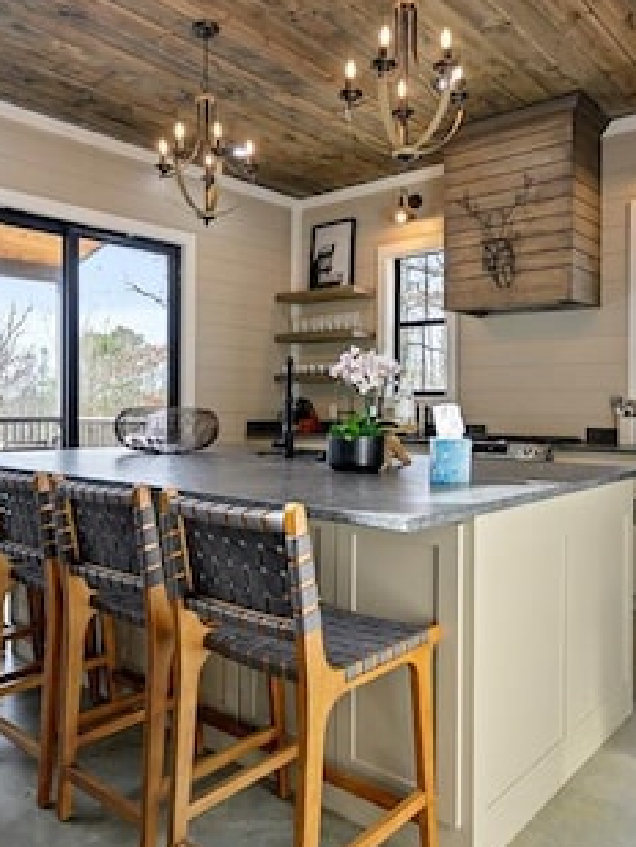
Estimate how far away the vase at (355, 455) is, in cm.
259.8
